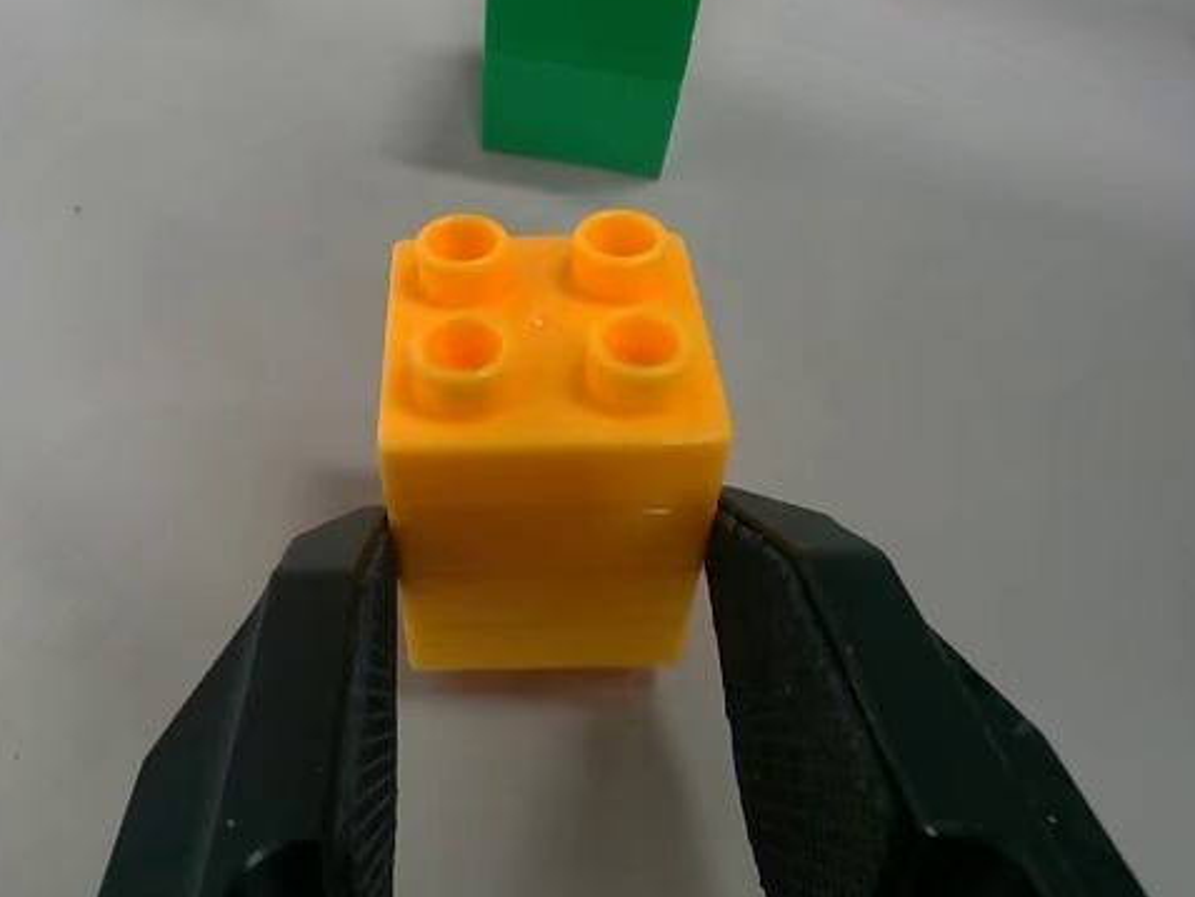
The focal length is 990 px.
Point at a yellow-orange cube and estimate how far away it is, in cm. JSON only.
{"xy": [551, 421], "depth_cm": 8.8}
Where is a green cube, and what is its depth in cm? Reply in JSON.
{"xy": [593, 21], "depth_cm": 14.3}
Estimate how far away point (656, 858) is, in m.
0.098
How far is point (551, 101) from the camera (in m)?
0.155
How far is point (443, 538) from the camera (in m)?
0.096
